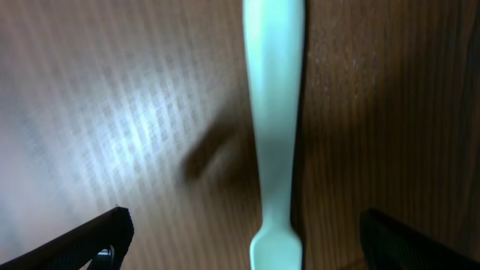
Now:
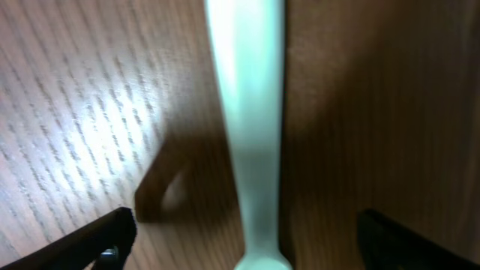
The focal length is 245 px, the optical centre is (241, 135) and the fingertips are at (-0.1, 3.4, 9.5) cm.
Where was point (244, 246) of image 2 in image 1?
[261, 221]
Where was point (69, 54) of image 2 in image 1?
[131, 52]
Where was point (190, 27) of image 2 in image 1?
[228, 33]
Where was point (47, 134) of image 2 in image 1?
[108, 115]
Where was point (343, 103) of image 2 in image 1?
[351, 100]
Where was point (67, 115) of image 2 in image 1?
[124, 100]
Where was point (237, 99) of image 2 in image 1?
[263, 93]
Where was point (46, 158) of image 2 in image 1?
[105, 135]
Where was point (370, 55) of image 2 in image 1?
[376, 60]
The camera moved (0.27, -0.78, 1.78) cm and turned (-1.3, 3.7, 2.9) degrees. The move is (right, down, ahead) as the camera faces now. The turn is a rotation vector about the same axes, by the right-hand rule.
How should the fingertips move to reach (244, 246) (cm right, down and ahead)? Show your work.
Match in image 1: (261, 221)
Lens distortion: small
With the camera's turn undone = (261, 221) rotated by (1.3, -3.7, -2.9) degrees = (249, 214)
Parallax in y = 214 - 246 = -32 px
Pixels from centre = 214 - 135 = 79 px
Depth = (focal length * move down - pixels from centre * move ahead) / parallax = (245 * (-0.78) - 79 * 1.78) / (-32) = (-191.1 - 140.62) / (-32) = -331.72 / (-32) = 10.4 cm
Right of the camera = (x - centre x) * depth / focal length = (244 - 241) * 10.4 / 245 = 0.1 cm
Down from the camera = (y - centre y) * depth / focal length = (246 - 135) * 10.4 / 245 = 4.7 cm
From the fingertips = (right, down, depth) - fingertips = (0.1, 4.7, 10.4) - (-0.1, 3.4, 9.5) = (0.2, 1.3, 0.9) cm
Is that point where the fingertips would close? maybe
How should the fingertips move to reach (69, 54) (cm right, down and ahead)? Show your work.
Match in image 1: (131, 52)
Lens distortion: small
With the camera's turn undone = (131, 52) rotated by (1.3, -3.7, -2.9) degrees = (106, 49)
Parallax in x = 106 - 69 = 37 px
Pixels from centre = 106 - 241 = -135 px
Depth = (focal length * move right - pixels from centre * move ahead) / parallax = (245 * 0.27 - (-135) * 1.78) / 37 = (66.15 - (-240.3)) / 37 = 306.45 / 37 = 8.3 cm
Right of the camera = (x - centre x) * depth / focal length = (69 - 241) * 8.3 / 245 = -5.8 cm
Down from the camera = (y - centre y) * depth / focal length = (54 - 135) * 8.3 / 245 = -2.7 cm
From the fingertips = (right, down, depth) - fingertips = (-5.8, -2.7, 8.3) - (-0.1, 3.4, 9.5) = (-5.7, -6.1, -1.2) cm
Is that point where the fingertips would close? no
